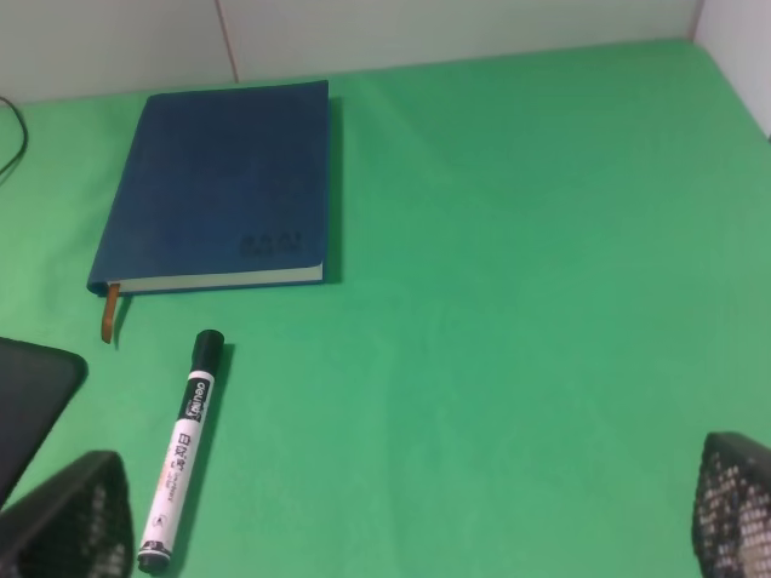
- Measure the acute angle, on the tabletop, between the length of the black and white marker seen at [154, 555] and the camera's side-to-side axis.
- 88 degrees.
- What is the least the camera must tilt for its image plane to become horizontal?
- 43 degrees.
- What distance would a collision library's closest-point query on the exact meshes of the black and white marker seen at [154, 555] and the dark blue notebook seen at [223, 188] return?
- 4.7 centimetres.
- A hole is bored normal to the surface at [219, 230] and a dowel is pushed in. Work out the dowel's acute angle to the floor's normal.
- 1 degree.
